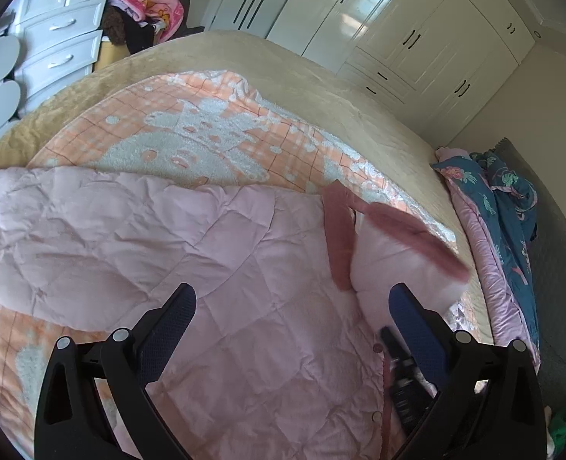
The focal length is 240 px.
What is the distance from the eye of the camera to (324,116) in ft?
2.246

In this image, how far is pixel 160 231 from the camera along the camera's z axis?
0.715ft

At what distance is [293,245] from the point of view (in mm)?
301

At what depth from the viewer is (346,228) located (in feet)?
1.137

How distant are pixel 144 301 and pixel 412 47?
8.684ft

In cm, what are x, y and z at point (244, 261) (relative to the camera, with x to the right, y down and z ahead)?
(-4.1, 3.4, 25.3)

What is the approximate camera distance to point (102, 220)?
187 mm

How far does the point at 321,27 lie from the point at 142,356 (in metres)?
2.488

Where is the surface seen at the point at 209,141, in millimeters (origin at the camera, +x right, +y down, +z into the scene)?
(-124, -148, 366)

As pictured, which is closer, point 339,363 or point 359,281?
point 339,363

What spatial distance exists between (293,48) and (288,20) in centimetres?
31.3

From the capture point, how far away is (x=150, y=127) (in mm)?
316

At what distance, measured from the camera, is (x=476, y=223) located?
0.752 meters

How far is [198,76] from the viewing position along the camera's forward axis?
40.9 centimetres

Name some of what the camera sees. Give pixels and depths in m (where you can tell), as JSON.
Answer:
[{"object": "folded dark blue floral quilt", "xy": [502, 192]}, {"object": "pale pink quilted jacket", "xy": [222, 284], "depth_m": 0.225}, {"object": "bed", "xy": [329, 104], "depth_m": 0.779}]

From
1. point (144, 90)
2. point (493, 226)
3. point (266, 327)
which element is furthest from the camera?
point (493, 226)

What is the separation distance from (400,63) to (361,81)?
1.522 ft

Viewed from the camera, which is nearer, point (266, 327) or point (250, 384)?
point (250, 384)
